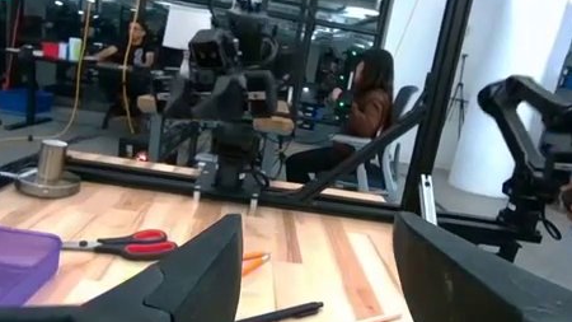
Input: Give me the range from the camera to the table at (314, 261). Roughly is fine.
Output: 0.6 meters
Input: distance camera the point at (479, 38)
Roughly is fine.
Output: 4.3 meters
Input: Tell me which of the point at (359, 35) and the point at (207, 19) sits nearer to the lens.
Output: The point at (207, 19)
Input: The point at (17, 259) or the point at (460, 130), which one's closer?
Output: The point at (17, 259)
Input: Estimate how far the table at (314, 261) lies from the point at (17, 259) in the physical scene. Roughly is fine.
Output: 0.4 meters
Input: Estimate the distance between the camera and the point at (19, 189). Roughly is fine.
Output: 0.7 meters
